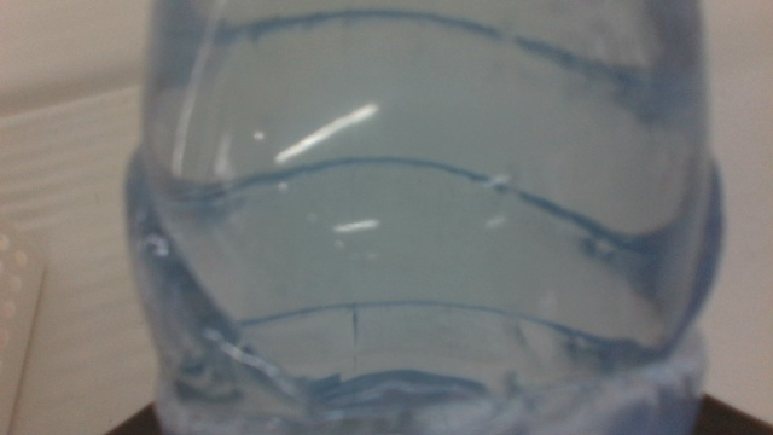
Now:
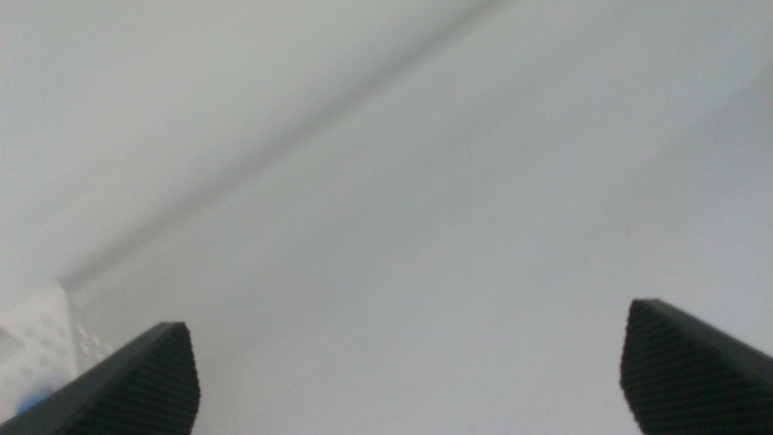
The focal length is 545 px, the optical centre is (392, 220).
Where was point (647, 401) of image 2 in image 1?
on the gripper
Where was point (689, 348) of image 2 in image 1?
on the gripper
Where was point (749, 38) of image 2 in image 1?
out of view
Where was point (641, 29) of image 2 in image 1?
out of view
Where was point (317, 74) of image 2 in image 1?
out of view
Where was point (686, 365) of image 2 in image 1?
on the gripper
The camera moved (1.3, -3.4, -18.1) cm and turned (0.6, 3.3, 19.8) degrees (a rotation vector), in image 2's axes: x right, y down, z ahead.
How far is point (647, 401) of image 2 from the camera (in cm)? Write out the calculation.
In image 1: it moves with the camera, so can't triangulate
Estimated depth ≈ 9.0 cm
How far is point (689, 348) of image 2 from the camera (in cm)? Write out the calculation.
In image 1: it moves with the camera, so can't triangulate
Estimated depth ≈ 9.1 cm
